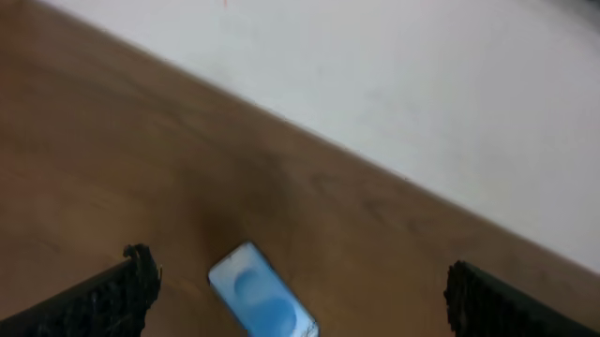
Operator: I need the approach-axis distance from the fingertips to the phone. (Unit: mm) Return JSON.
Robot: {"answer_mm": 199}
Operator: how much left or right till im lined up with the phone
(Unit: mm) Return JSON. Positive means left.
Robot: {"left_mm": 42}
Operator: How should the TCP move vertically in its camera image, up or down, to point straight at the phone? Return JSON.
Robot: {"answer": "down"}
